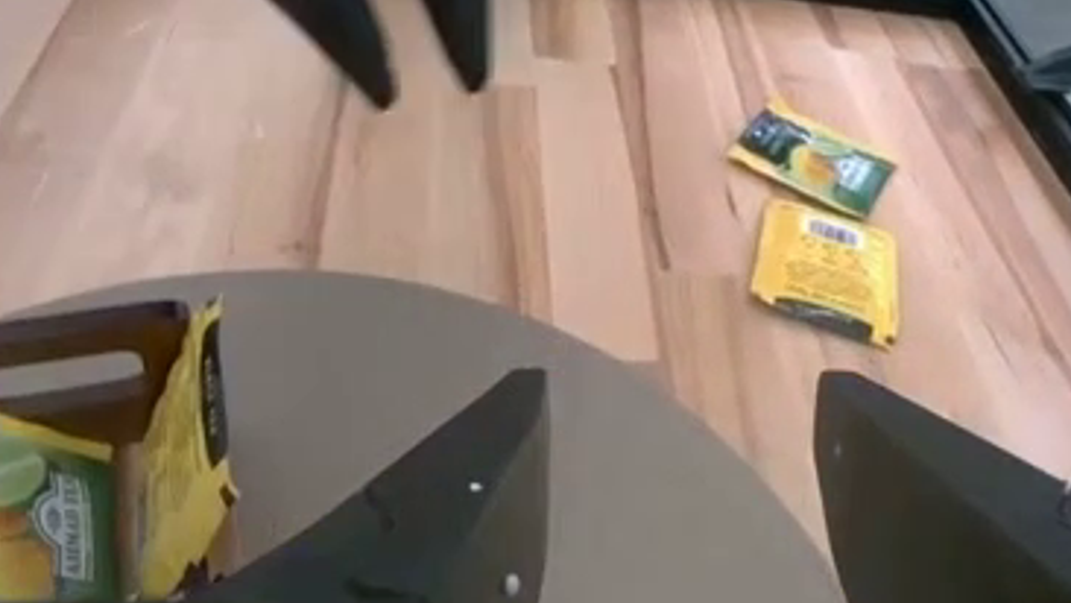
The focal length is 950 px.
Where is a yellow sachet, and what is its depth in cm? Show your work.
Pixel: (823, 282)
Edges: (759, 248), (898, 294)
Span in pixels = √((898 - 759)² + (294 - 248)²) = 146 px
True span ≈ 6.5 cm
Depth = focal length × true span / span in pixels = 950 × 6.5 / 146 = 42.3 cm
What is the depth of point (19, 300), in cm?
33.4
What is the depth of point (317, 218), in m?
0.393
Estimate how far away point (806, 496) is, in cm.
34.1
